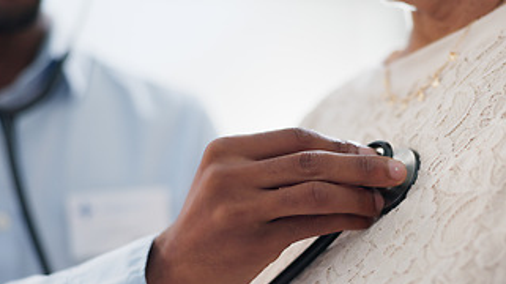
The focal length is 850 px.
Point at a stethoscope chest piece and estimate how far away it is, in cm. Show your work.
Location: (412, 172)
Edge pixels: (394, 207), (398, 147)
Span in pixels = sqrt((398 - 394)^2 + (207 - 147)^2) = 60 px
Real span ≈ 4.0 cm
Distance from the camera = focal length * real span / span in pixels = 850 * 4.0 / 60 = 56.7 cm
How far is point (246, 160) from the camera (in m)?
0.587
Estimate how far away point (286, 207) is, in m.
0.560
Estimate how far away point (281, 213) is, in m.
0.563
